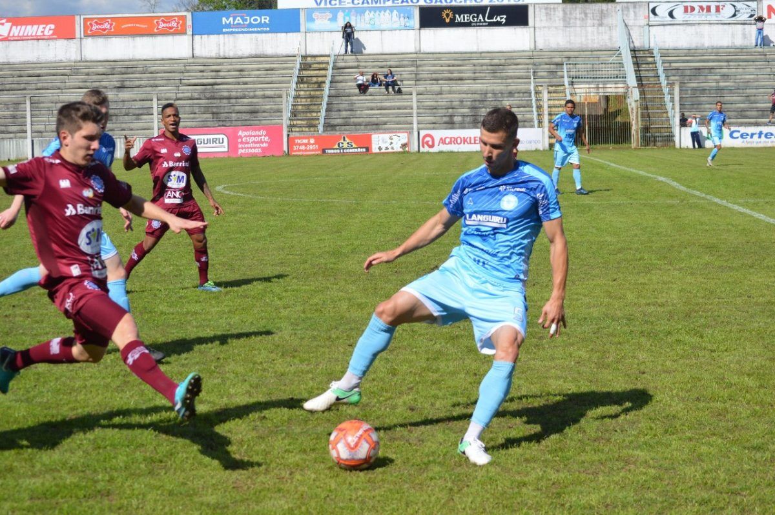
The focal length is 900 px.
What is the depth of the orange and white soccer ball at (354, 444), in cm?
517.2
